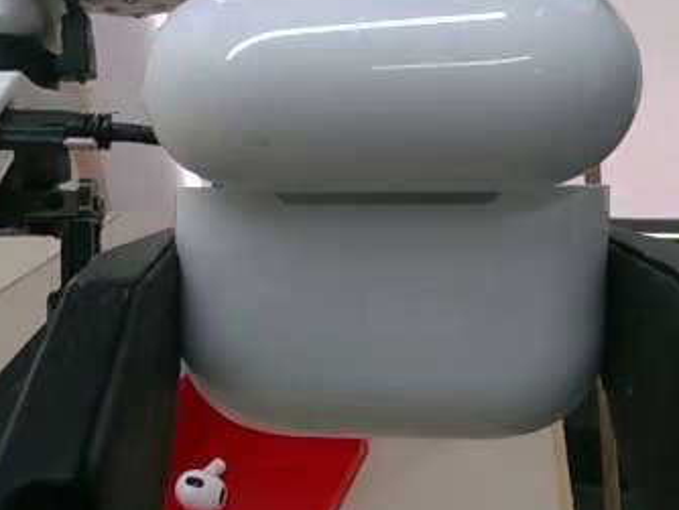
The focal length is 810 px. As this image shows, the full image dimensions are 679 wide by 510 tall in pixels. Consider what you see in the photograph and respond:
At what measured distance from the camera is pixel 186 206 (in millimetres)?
92

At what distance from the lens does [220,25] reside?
78 mm

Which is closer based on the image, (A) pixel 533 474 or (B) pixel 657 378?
(B) pixel 657 378

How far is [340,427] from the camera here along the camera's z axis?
0.309 ft

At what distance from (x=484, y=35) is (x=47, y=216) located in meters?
0.207

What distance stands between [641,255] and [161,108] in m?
0.053

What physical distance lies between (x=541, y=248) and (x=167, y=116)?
4.2 centimetres

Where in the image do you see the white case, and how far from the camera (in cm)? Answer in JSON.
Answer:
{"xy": [389, 234], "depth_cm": 8.9}

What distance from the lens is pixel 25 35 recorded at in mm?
263

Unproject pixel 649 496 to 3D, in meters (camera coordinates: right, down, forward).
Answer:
(0.031, 0.024, 0.083)

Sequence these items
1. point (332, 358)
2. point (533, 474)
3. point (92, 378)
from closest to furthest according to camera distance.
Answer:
1. point (92, 378)
2. point (332, 358)
3. point (533, 474)

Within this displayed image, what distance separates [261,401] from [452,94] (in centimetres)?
4.1

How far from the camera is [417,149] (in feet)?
0.261

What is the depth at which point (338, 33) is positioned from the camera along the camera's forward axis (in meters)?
0.077

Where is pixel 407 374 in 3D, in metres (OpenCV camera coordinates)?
(0.007, 0.013, 0.090)

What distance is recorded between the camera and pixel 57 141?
0.221m

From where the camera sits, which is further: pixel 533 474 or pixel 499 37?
pixel 533 474

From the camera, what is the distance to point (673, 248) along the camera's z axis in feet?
0.287
